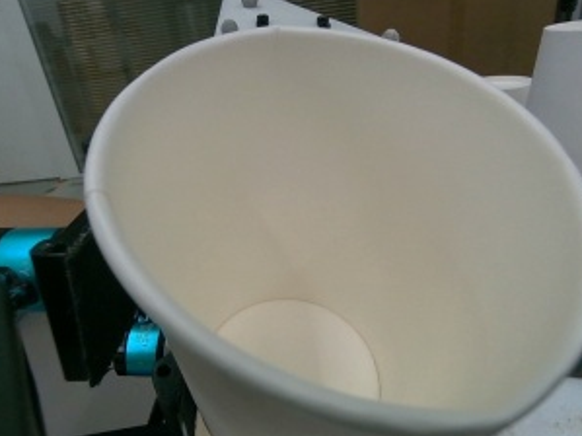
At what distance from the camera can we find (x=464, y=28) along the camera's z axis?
6.629 ft

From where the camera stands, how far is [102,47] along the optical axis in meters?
2.314

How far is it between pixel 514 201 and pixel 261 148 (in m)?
0.052

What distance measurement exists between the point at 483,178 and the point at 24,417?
3.30 inches

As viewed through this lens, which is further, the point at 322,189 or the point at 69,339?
the point at 322,189

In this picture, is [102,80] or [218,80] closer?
[218,80]

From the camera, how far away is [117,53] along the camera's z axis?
2.336 metres

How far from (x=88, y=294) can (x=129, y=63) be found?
8.601ft

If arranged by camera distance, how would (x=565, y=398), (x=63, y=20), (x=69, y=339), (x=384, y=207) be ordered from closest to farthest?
1. (x=69, y=339)
2. (x=384, y=207)
3. (x=565, y=398)
4. (x=63, y=20)

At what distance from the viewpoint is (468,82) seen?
0.274ft

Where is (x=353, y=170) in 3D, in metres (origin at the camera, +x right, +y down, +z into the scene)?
(0.015, -0.011, 0.100)

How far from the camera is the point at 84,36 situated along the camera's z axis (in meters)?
2.276

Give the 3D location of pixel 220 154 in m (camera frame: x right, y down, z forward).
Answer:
(-0.015, -0.014, 0.090)

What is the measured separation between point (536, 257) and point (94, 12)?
8.750ft

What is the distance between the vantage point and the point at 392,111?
9.1 cm

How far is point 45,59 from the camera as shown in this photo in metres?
2.316

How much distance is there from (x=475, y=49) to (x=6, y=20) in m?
2.452

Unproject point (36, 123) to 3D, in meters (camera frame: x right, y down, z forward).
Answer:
(-1.547, -0.573, 2.482)

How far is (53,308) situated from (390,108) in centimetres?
7.6

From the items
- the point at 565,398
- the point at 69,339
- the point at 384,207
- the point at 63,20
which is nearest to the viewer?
the point at 69,339

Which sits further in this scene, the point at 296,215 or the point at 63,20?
the point at 63,20

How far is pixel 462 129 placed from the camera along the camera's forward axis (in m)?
0.086

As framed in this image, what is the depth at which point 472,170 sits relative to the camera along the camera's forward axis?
0.086 m
